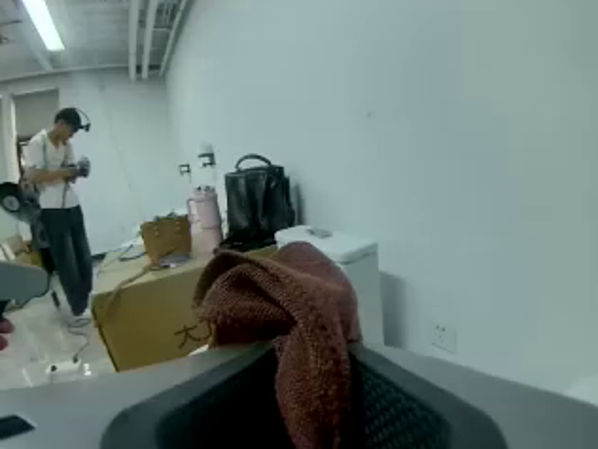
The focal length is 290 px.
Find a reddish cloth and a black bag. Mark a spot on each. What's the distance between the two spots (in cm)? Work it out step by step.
Reddish cloth: pixel (296, 300), depth ≈ 9.9 cm
Black bag: pixel (258, 192), depth ≈ 107.1 cm
Offset across the image ≈ 19.9 cm
Depth offset = 107.1 − 9.9 = 97.2 cm
Distance = √(offset across the image² + depth offset²) = √(19.9² + 97.2²) = 99.2 cm
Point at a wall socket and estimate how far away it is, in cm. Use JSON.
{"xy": [443, 334], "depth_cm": 68.1}
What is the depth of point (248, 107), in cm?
146.2
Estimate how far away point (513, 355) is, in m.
0.52
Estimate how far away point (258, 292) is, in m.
0.11
